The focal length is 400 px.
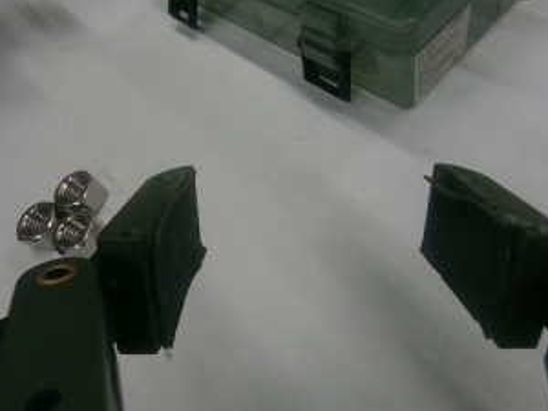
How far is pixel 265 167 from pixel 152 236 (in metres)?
0.11

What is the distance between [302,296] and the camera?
0.14 meters

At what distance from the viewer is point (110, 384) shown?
2.02 inches

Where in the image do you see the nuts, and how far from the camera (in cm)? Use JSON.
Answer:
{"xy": [59, 210], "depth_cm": 18.3}

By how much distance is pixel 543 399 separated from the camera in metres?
0.11

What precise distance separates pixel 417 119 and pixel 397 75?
2.2cm

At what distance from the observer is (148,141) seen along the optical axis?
0.687 ft

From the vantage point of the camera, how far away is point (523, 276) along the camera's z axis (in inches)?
2.85

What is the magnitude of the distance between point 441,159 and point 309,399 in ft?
0.33

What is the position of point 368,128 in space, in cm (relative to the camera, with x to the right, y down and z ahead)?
(4.1, -3.3, 17.1)

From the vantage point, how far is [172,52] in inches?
9.60

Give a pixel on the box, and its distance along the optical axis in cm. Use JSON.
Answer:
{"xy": [355, 28], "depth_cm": 15.0}

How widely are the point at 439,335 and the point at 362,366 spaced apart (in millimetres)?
26

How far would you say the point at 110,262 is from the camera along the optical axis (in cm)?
7.2

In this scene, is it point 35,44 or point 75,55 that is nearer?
point 75,55

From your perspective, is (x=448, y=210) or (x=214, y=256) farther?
(x=214, y=256)

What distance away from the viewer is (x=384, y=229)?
14.6 cm

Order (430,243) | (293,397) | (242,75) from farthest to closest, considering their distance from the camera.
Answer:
(242,75) > (293,397) > (430,243)

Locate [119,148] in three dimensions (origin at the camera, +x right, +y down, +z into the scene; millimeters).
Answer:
(-82, -30, 214)
